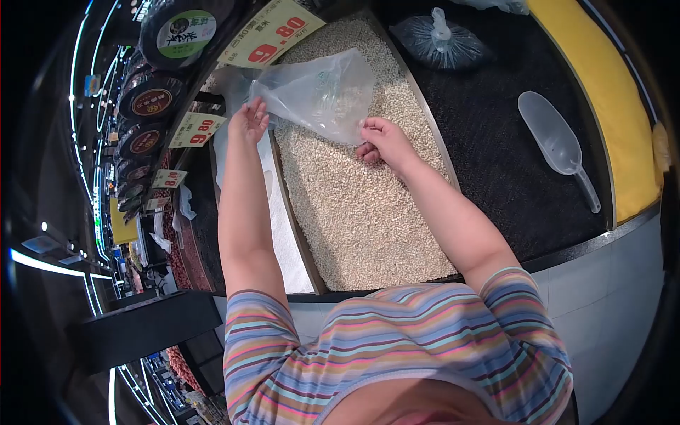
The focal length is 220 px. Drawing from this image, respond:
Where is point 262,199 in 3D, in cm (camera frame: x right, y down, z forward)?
(-14.1, -3.5, 36.0)

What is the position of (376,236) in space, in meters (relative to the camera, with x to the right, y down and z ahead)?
(0.072, 0.036, 0.480)

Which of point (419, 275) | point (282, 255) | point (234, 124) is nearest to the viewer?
point (234, 124)

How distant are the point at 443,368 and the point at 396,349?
5.8cm

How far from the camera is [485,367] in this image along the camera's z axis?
0.430ft

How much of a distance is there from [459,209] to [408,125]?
0.197 m

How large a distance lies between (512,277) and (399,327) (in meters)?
0.164

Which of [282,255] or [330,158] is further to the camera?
[282,255]

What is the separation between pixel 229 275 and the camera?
0.294 metres

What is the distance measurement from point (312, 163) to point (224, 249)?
0.868 feet

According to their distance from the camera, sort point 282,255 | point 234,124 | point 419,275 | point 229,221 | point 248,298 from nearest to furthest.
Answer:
1. point 248,298
2. point 229,221
3. point 234,124
4. point 419,275
5. point 282,255

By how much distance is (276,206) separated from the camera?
0.624 meters

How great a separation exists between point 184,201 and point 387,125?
97.8cm

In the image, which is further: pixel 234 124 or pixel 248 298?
pixel 234 124

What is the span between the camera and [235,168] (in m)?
0.338

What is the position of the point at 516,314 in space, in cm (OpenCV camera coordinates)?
(19.1, 10.4, 16.7)

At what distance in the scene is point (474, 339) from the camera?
168mm

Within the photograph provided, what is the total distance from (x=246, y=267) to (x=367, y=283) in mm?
317

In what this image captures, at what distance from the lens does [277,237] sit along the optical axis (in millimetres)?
647

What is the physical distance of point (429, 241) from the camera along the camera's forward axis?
0.430 m

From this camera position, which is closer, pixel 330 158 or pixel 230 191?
pixel 230 191

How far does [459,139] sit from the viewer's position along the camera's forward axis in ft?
1.159

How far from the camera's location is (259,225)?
1.103 ft
